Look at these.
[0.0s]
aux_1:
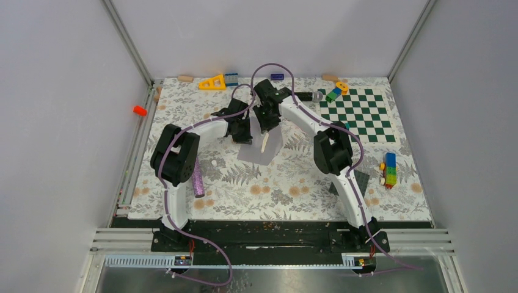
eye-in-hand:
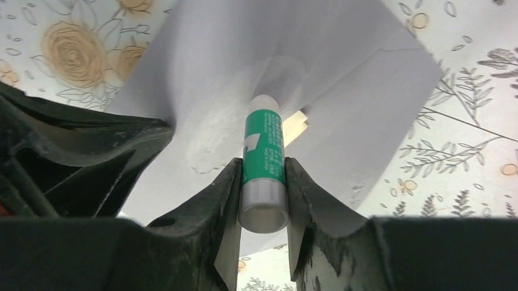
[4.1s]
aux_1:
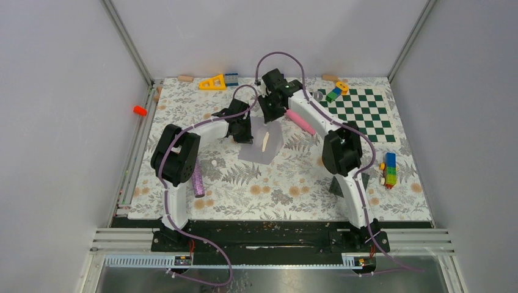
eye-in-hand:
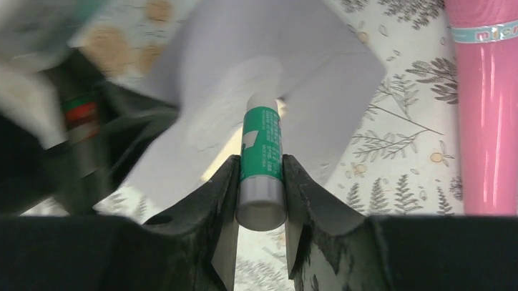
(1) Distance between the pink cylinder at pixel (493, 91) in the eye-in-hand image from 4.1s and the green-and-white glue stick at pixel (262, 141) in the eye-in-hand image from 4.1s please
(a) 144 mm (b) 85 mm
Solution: a
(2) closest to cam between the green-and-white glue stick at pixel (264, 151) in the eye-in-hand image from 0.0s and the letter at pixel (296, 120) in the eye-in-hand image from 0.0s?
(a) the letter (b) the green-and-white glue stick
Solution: b
